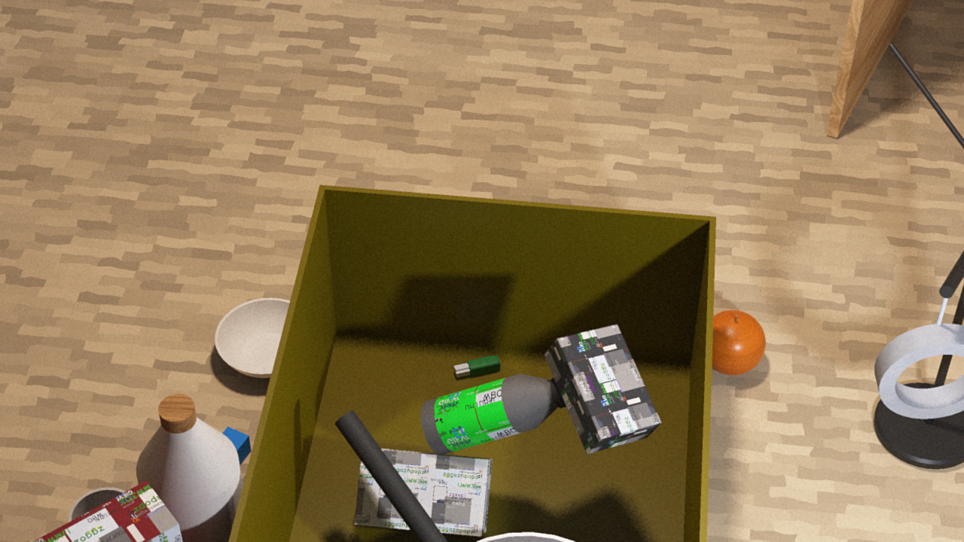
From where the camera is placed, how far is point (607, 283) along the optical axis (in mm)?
1833

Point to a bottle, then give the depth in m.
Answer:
[489, 412], 1.663 m

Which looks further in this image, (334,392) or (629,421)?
(334,392)

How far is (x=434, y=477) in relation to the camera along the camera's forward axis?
5.568 feet

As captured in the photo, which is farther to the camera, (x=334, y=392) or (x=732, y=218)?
(x=732, y=218)

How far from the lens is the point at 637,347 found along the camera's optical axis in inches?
74.77

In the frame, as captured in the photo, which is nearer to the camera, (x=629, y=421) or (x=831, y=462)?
(x=629, y=421)

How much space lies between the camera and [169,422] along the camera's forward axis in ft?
4.782

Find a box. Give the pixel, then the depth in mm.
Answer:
(434, 488), 1696 mm

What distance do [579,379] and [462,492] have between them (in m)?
0.176

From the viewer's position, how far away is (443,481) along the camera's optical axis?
5.565ft

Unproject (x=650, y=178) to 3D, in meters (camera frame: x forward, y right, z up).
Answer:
(2.114, 0.202, 0.112)

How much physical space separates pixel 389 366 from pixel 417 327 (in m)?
0.053

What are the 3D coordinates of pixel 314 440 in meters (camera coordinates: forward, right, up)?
(1.833, -0.174, -0.177)

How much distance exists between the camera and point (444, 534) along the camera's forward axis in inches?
68.97

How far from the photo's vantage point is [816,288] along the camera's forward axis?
1989mm

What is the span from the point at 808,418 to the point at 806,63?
588mm

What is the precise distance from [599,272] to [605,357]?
20.4cm

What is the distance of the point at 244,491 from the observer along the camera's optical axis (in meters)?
1.519
